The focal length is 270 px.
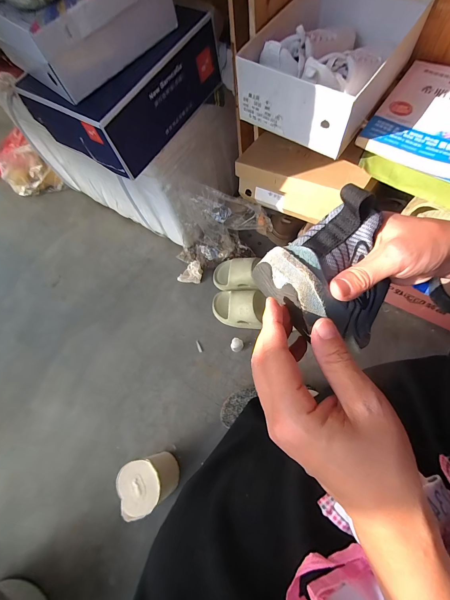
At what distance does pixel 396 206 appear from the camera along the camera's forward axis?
0.58 meters

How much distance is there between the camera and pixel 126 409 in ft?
2.35

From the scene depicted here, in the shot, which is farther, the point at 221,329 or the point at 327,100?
the point at 221,329

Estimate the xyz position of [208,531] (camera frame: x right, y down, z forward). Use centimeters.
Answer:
(-1.6, 23.4, 28.1)

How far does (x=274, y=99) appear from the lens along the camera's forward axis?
1.414ft

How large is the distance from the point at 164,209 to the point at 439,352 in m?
0.79

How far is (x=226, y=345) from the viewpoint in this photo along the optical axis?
0.75 meters

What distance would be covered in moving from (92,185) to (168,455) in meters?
0.81

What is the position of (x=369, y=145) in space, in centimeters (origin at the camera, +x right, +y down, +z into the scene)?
(23.9, -25.4, 43.5)

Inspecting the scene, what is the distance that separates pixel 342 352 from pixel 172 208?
24.67 inches

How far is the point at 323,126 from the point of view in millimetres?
421

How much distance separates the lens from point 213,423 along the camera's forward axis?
2.240 feet

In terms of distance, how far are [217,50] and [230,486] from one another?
74.3 centimetres

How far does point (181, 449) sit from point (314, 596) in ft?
1.68

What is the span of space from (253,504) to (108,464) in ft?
1.71

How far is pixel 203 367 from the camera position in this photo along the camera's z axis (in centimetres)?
73.0

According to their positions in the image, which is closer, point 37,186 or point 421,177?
point 421,177

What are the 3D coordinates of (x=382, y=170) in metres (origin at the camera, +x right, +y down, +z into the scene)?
(0.280, -0.229, 0.468)

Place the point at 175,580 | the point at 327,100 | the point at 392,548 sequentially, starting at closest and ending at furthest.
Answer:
the point at 392,548
the point at 175,580
the point at 327,100

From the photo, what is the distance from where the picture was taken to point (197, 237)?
2.507ft

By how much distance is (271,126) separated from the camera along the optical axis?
1.572 feet

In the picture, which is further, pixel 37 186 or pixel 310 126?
pixel 37 186

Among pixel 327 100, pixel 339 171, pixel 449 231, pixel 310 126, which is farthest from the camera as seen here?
pixel 339 171
